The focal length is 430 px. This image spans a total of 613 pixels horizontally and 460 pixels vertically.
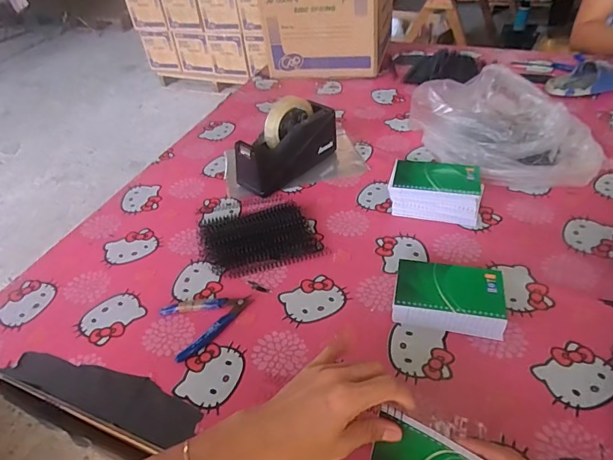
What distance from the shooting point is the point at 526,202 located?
0.709 m

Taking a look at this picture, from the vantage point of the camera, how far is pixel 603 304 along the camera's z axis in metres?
0.547

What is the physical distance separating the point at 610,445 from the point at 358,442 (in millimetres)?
265

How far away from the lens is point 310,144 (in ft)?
2.638

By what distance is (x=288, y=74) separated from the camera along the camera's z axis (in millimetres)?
1165

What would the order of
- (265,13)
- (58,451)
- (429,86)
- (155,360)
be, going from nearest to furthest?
(155,360)
(429,86)
(265,13)
(58,451)

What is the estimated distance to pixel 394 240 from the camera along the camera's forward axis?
667mm

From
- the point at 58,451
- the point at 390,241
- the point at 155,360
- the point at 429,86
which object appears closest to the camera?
the point at 155,360

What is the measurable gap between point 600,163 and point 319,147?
0.486 meters

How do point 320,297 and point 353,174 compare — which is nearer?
point 320,297

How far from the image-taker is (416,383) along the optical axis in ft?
1.605

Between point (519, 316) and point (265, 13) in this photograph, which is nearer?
point (519, 316)

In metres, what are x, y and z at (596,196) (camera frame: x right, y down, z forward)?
(0.476, -0.056, 0.706)

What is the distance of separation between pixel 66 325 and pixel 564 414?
24.20 inches

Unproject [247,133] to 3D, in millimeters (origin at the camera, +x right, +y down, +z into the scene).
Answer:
(-132, -218, 970)

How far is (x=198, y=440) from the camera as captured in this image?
35.9cm

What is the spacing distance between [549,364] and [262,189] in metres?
0.497

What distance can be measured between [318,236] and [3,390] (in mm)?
464

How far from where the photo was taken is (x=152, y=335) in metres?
0.560

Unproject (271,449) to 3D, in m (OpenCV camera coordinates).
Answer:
(-0.028, 0.179, 0.350)

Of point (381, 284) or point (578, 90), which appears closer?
point (381, 284)

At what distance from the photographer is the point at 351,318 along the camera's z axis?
56.2cm

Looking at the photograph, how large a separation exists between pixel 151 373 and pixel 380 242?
0.370 meters
